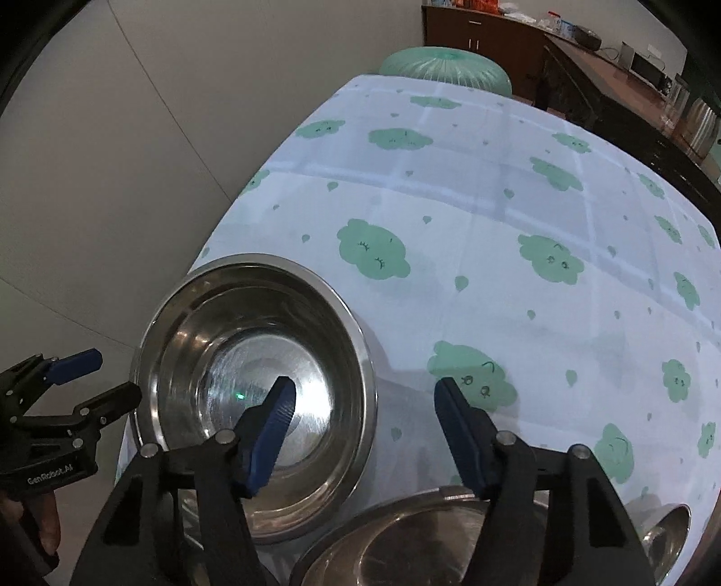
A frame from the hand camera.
Give the 3D distance separating point (467, 170) and point (469, 212).
A) 0.24 m B) 0.03 m C) 0.12 m D) 0.06 m
Answer:
D)
Is point (467, 170) more in the foreground than point (252, 355)?
A) Yes B) No
Answer:
B)
Depth to point (469, 212), please.
A) 0.32 m B) 0.11 m C) 0.15 m D) 0.22 m
Answer:
D)
